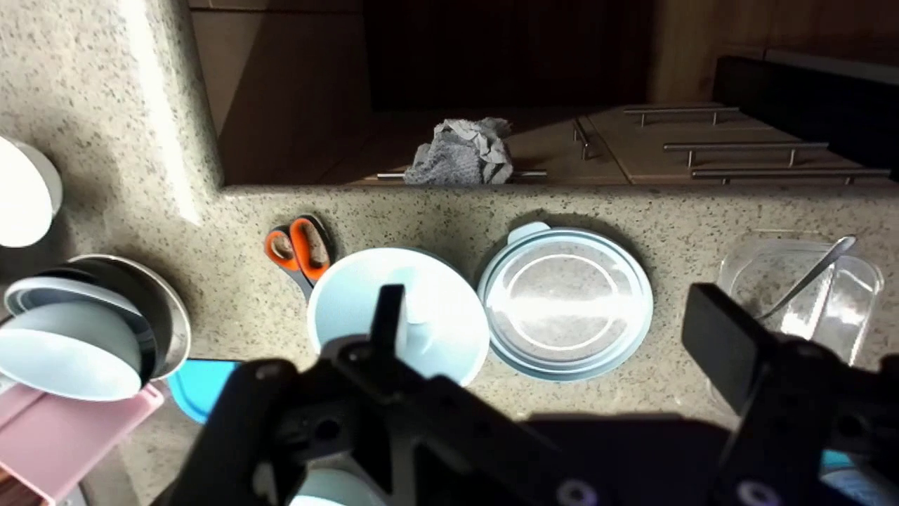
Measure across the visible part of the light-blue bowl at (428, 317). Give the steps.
Actual span ≈ 17.7 cm
Edges: (312, 290), (489, 328)
Span in pixels = √((489 − 312)² + (328 − 290)²) = 181 px
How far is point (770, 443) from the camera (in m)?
0.080
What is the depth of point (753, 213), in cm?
49.8
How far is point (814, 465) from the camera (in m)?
0.074
